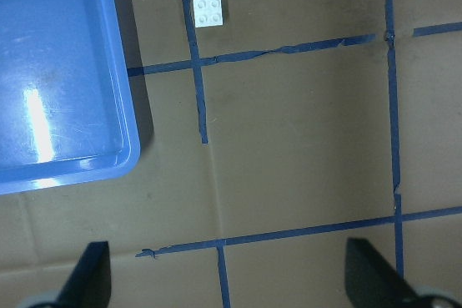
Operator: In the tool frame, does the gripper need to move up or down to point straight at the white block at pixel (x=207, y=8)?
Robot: It's up in the gripper's frame.
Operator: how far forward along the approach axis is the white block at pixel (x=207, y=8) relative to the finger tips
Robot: Still 29.6 cm.
